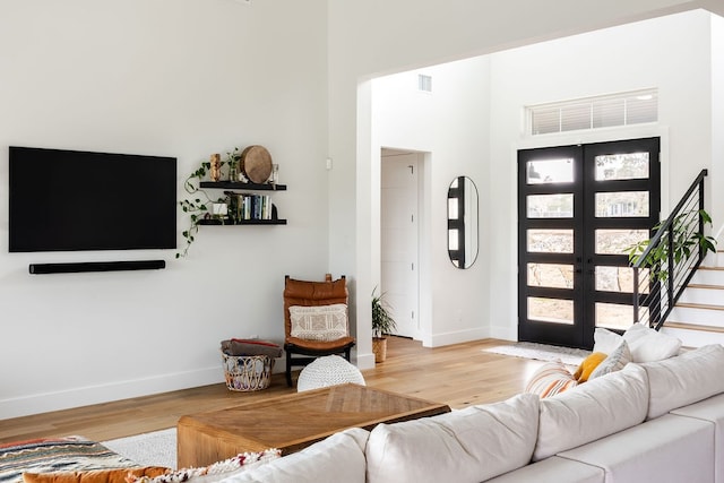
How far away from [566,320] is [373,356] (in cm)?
247

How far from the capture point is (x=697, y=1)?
14.5 feet

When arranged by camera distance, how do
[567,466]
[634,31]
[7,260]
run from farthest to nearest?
[634,31], [7,260], [567,466]

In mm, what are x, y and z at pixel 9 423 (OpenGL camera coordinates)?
(-2447, -1265, -5000)

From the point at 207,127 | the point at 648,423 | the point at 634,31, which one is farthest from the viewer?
the point at 634,31

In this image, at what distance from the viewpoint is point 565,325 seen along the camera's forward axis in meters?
8.16

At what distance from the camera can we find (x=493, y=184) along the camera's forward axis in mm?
8836

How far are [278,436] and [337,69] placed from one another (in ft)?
15.1

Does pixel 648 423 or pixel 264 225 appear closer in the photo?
pixel 648 423

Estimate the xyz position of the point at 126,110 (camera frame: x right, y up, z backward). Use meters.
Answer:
(-1.86, 1.04, -5.68)

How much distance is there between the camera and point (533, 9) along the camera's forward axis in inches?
206

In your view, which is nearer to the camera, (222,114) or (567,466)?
(567,466)

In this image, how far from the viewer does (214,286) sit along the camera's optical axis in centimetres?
626

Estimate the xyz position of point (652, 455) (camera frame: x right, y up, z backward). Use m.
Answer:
(0.96, -0.71, -2.38)

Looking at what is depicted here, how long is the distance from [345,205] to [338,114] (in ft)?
2.91

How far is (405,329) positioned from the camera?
8.78 meters

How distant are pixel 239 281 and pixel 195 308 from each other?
1.62 ft

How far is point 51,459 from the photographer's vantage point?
10.9 feet

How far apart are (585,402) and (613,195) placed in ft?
18.7

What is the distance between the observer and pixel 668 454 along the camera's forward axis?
2445 mm

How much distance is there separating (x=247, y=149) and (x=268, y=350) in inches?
68.9

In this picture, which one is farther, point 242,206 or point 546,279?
point 546,279

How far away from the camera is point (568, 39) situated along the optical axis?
26.5ft
